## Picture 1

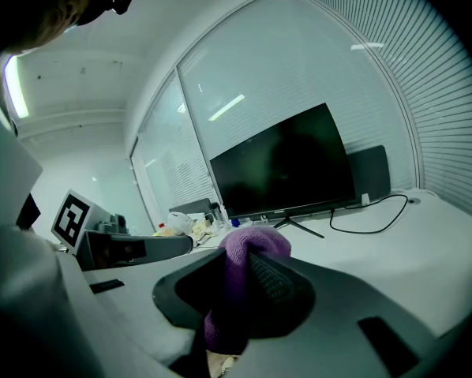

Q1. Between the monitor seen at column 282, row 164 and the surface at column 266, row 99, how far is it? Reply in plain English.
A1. Approximately 41.8 centimetres.

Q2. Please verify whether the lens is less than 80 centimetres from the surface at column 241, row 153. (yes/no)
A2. Yes

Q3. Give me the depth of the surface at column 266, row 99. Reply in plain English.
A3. It's roughly 56.1 centimetres from the lens.

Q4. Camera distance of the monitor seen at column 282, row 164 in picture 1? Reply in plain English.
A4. It's 45.7 centimetres away.

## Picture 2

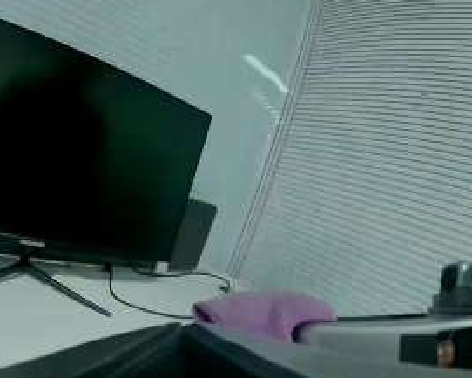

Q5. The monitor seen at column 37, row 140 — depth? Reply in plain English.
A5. 36.0 centimetres from the camera.

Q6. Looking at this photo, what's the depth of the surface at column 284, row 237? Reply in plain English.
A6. The surface at column 284, row 237 sits about 99.8 centimetres away.

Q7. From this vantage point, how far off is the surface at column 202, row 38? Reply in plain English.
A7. About 74.5 centimetres from the camera.

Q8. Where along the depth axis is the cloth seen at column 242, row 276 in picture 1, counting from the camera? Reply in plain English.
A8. Approximately 9.5 centimetres.

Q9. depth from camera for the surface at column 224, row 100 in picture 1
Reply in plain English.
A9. About 69.4 centimetres.

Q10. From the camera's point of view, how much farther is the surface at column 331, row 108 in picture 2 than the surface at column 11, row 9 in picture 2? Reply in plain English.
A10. Around 61.9 centimetres, I think.

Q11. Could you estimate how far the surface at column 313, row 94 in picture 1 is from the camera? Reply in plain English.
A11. Roughly 43.0 centimetres.

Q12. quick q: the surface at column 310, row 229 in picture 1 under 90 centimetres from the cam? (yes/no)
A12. Yes

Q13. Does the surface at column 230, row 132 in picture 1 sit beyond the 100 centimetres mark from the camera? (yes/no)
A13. No

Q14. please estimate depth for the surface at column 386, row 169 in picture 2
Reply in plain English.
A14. 83.0 centimetres from the camera.

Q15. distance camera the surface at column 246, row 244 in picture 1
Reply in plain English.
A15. About 10.2 centimetres from the camera.

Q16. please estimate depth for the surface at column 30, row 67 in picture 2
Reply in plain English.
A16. The depth is 33.0 centimetres.

